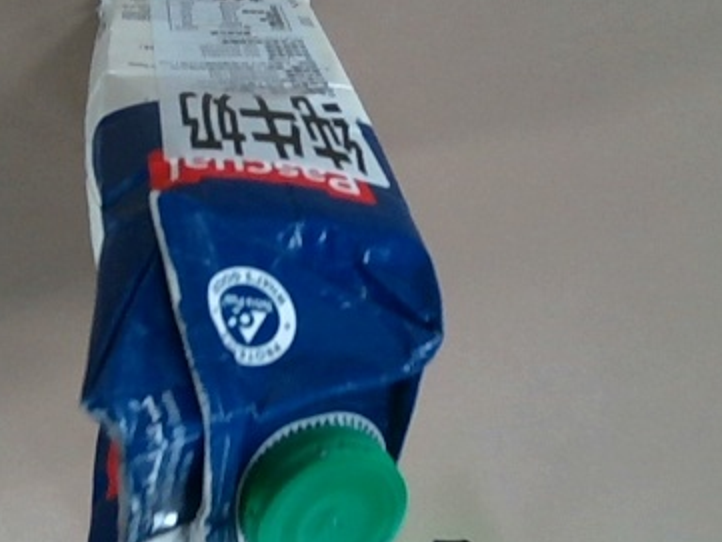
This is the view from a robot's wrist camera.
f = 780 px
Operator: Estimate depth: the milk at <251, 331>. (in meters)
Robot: 0.134
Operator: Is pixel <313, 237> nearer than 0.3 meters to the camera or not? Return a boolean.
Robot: true
